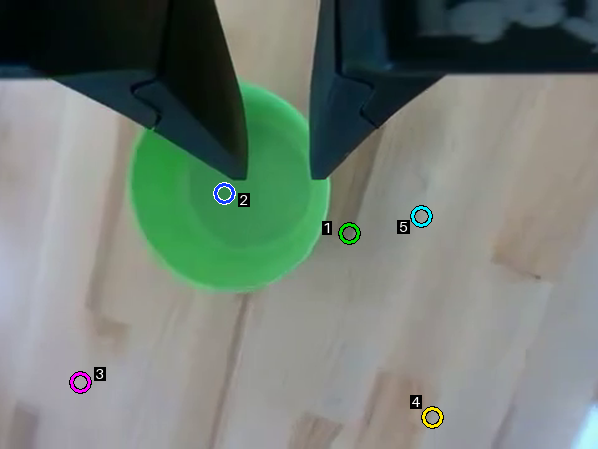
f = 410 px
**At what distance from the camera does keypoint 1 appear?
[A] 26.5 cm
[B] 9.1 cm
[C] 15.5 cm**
A

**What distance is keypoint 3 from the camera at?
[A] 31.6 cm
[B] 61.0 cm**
A

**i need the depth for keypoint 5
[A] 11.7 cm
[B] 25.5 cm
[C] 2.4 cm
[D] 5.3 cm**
B

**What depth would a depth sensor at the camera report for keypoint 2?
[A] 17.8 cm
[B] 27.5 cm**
B

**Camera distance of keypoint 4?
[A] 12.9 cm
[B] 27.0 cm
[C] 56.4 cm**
B

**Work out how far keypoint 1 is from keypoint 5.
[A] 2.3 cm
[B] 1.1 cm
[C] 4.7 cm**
C

